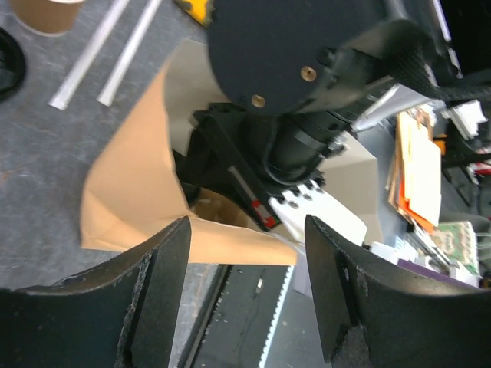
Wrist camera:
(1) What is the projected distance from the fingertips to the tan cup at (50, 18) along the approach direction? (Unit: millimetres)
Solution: 280 millimetres
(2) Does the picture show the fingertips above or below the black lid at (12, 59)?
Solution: Below
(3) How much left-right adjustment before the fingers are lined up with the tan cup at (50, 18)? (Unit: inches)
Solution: Left by 8.8 inches
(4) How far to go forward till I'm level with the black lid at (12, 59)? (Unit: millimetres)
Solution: 237 millimetres
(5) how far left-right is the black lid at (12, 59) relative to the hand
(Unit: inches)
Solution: Left by 10.3 inches
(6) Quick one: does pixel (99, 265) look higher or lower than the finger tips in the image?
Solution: Lower
